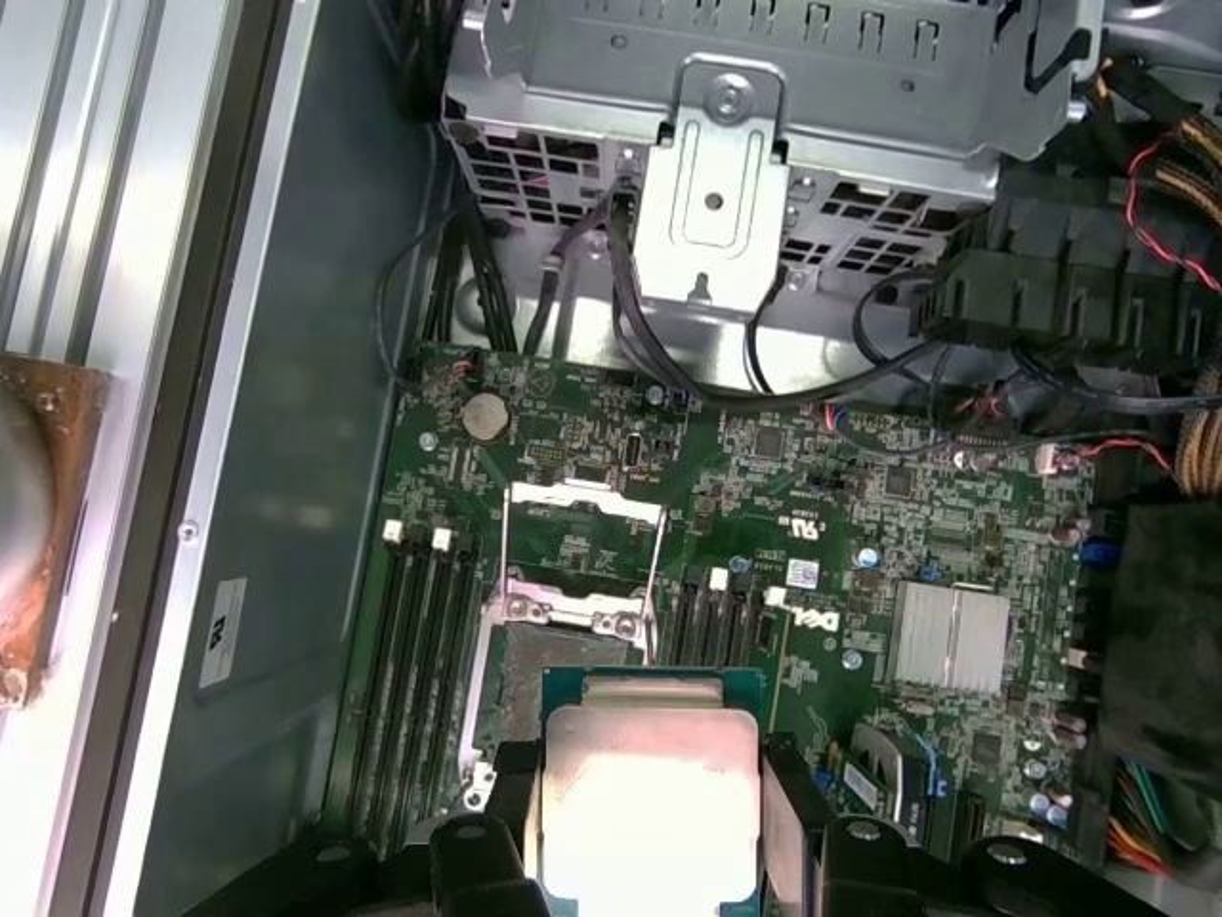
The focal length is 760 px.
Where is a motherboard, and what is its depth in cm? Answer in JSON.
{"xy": [579, 516], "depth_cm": 32.7}
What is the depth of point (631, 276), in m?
0.264
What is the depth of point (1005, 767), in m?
0.315
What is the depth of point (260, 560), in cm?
22.9
